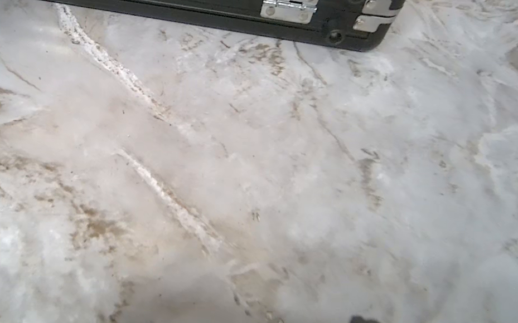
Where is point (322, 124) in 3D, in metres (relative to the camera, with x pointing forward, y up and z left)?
(0.232, 0.021, -0.034)

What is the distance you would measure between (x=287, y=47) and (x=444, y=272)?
0.494 ft

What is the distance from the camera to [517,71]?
0.304 metres

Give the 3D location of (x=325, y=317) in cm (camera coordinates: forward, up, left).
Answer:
(17.2, -5.9, -2.5)

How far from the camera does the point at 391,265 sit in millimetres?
194

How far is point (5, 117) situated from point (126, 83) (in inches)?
2.81

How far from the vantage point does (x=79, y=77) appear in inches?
8.18

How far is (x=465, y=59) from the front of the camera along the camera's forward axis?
0.983 ft

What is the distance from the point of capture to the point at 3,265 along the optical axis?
5.64 inches

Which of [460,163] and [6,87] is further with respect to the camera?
[460,163]

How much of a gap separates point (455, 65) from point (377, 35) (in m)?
0.066

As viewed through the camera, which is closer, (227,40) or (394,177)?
(394,177)

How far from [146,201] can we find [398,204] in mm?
127

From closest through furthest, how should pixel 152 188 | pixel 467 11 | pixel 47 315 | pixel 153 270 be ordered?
pixel 47 315, pixel 153 270, pixel 152 188, pixel 467 11

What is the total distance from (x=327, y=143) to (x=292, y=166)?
0.094 feet

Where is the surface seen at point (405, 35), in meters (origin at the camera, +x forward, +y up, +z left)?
(0.301, 0.087, -0.103)

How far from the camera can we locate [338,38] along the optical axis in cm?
25.9

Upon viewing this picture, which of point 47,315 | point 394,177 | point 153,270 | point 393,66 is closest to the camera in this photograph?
point 47,315

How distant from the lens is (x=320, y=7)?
24.5cm

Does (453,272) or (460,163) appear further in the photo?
(460,163)

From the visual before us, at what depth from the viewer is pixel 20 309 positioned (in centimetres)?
13.7

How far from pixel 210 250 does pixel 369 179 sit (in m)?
0.095

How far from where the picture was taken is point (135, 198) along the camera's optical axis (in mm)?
176
